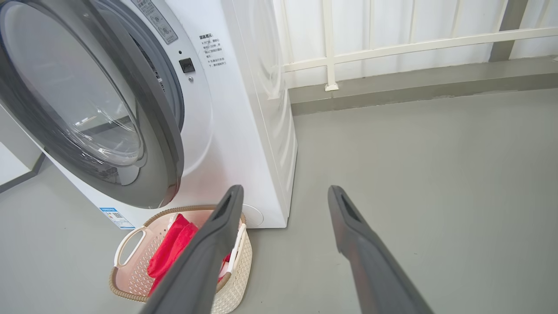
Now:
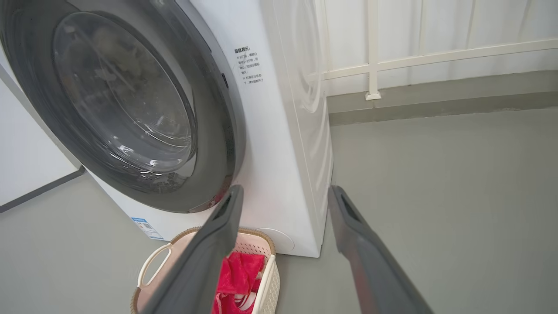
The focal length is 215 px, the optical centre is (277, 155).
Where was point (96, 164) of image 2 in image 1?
[62, 152]
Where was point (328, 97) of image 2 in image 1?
[289, 89]
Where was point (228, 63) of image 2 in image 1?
[194, 48]
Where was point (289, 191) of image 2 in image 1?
[255, 166]
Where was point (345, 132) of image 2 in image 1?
[307, 121]
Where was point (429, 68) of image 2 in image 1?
[380, 61]
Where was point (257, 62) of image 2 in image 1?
[219, 47]
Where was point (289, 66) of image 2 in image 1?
[249, 53]
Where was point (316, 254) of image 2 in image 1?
[283, 225]
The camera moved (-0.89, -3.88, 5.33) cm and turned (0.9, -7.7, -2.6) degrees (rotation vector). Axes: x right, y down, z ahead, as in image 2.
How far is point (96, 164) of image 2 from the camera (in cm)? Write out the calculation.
Match in image 1: (62, 152)
Lens distortion: too large to triangulate
Depth by eye ~ 48.3 cm
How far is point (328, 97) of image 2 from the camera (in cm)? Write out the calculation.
Match in image 1: (289, 89)
Lens distortion: small
With the camera's turn undone = (289, 89) rotated by (-0.9, 7.7, 2.6) degrees = (321, 93)
Disparity in x = 321 - 328 = -7 px, too small to triangulate
Depth by eye ~ 119.4 cm
